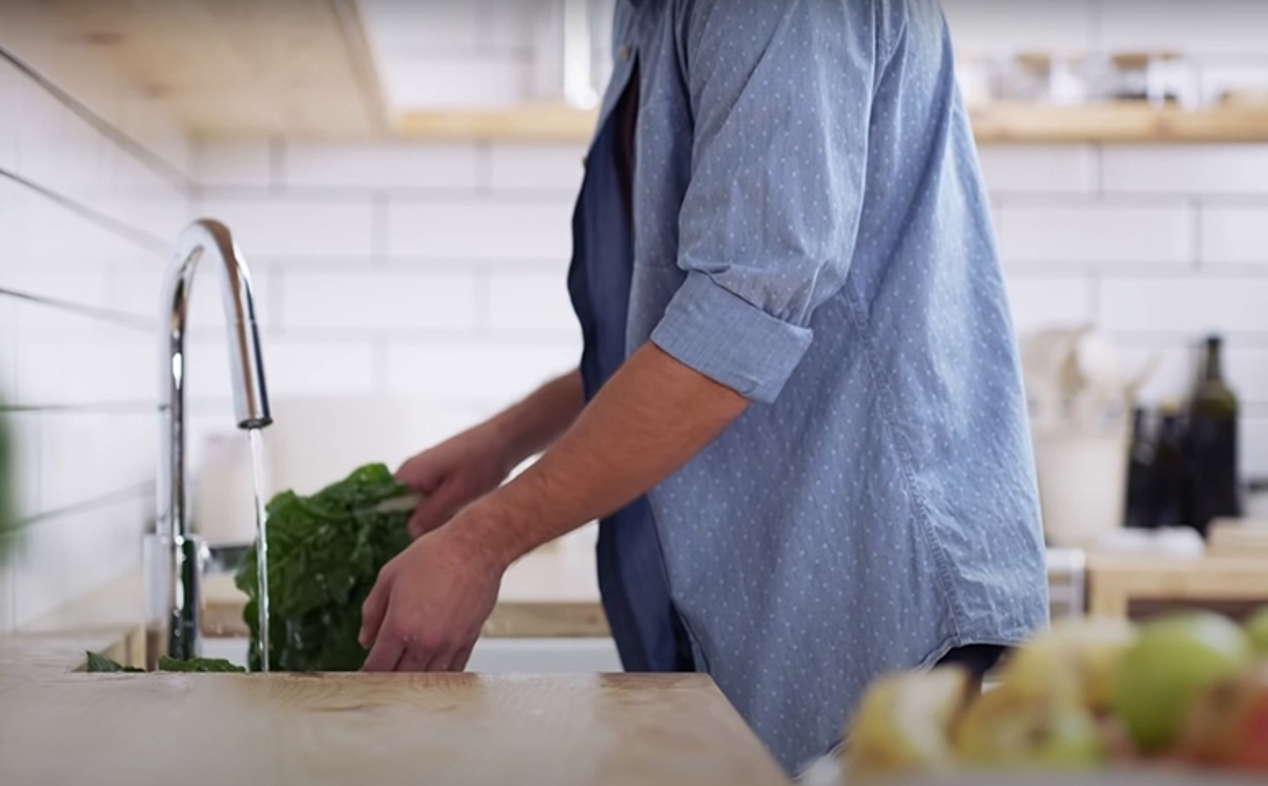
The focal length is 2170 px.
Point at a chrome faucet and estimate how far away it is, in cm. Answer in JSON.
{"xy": [172, 420], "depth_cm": 191.7}
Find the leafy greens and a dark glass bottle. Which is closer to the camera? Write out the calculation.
Leafy greens: pixel (323, 570), depth ≈ 196.0 cm
Dark glass bottle: pixel (1213, 442), depth ≈ 301.6 cm
Depths: 196.0 < 301.6
Closer to the camera: leafy greens
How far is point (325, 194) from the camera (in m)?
3.052
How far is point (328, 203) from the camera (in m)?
3.050
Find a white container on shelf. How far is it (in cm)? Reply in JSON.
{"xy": [1082, 483], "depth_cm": 290.3}
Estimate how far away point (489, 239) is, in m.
3.067
